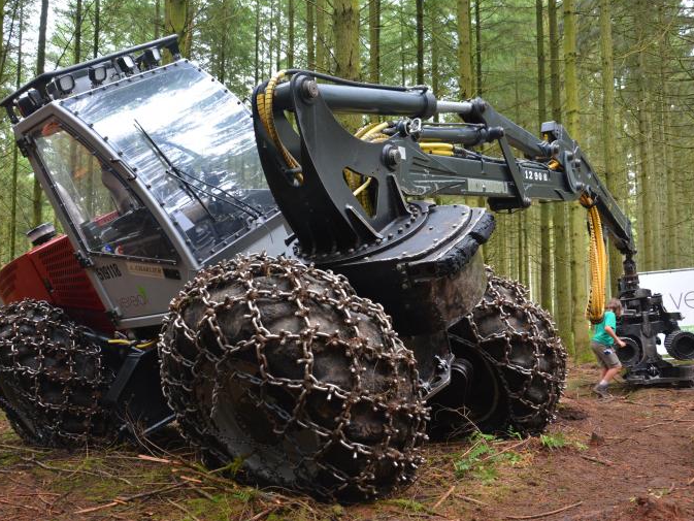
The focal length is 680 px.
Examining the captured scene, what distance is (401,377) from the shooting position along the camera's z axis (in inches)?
115

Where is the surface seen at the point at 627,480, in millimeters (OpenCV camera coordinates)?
(1452, 1138, 3552)

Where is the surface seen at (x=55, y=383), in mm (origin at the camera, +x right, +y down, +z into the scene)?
(-1954, 822, 4520)

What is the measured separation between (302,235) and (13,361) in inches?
91.2

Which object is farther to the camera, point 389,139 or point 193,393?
point 389,139

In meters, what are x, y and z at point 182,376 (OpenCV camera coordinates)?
(-0.76, 0.53, 3.13)

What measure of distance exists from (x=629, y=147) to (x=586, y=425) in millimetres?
22158

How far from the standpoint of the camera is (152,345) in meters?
4.38

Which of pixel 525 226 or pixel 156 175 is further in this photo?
pixel 525 226

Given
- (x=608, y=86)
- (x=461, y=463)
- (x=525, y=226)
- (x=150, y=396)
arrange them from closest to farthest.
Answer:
(x=461, y=463) < (x=150, y=396) < (x=608, y=86) < (x=525, y=226)

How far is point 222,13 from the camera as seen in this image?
1470cm

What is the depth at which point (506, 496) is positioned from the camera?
3.24 metres

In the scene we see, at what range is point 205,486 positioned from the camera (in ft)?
10.1

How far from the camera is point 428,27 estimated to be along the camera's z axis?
1493cm

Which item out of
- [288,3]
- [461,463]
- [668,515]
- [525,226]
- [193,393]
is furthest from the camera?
[525,226]

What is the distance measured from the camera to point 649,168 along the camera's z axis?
19.0 meters

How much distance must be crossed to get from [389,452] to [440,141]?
7.87 feet

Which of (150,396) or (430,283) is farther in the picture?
(150,396)

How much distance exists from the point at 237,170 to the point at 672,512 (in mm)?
3226

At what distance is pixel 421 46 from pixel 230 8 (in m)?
4.59

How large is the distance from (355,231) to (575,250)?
9.17 metres

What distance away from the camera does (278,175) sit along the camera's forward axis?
3.57 metres

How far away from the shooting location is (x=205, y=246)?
414 centimetres
